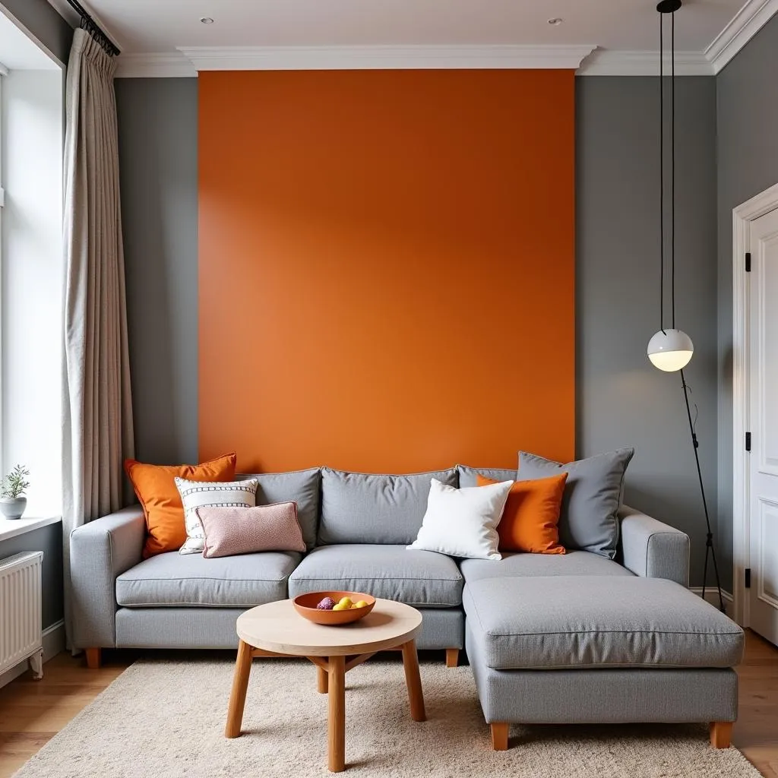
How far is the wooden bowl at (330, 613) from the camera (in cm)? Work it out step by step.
Edges: (292, 603), (375, 603)
Actual span ≈ 28.4 cm
Apparent span = 375 − 292 = 83 px
Focal length ≈ 730 px
Distance from the camera = focal length × actual span ÷ apparent span = 730 × 28.4 ÷ 83 = 249.8 cm
